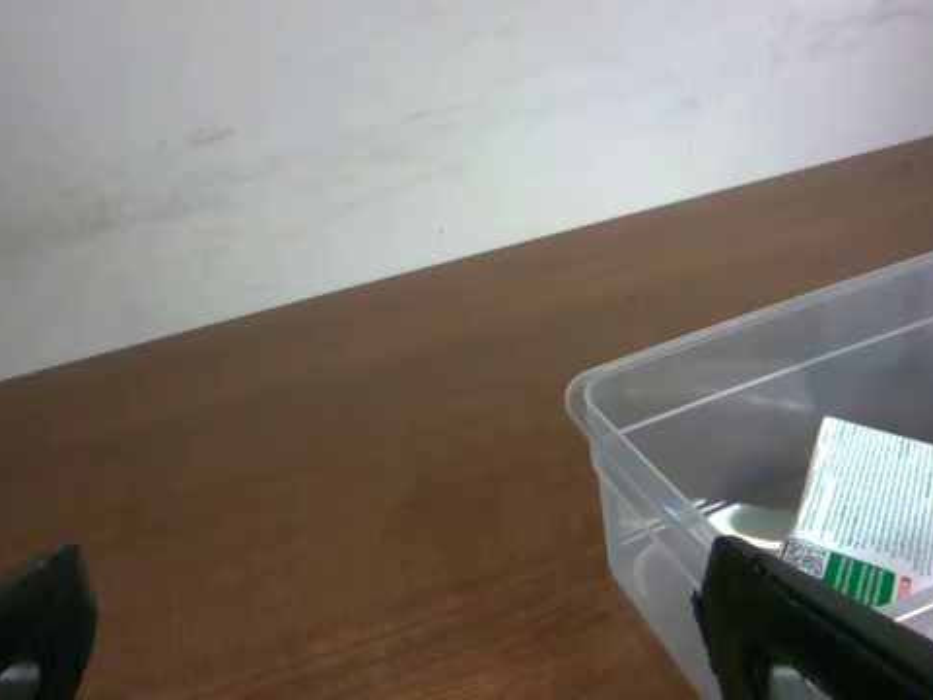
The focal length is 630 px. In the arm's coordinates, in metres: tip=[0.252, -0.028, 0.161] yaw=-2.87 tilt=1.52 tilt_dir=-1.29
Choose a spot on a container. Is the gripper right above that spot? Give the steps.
Container: pixel (887, 352)
Spot straight below the gripper: below the picture
Error right in the picture ≈ 0.214 m
Error up in the picture ≈ 0.195 m
Picture right, in the arm's axes = (cos(yaw), sin(yaw)) = (cos(-2.87), sin(-2.87)) = (-0.963, -0.268)
Picture up, in the arm's axes = (-sin(yaw), cos(yaw)) = (0.268, -0.963)
Move = error right * picture right + error up * picture up = 0.214 * (-0.963, -0.268) + 0.195 * (0.268, -0.963) = (-0.154, -0.245) m
Goal = tip + move = (0.252, -0.028) + (-0.154, -0.245) = (0.098, -0.273) m
Length of the move = sqrt((-0.154)^2 + (-0.245)^2) = 0.289 m
Lined up (within 0.02 m)? 0.289 >= 0.02, so no
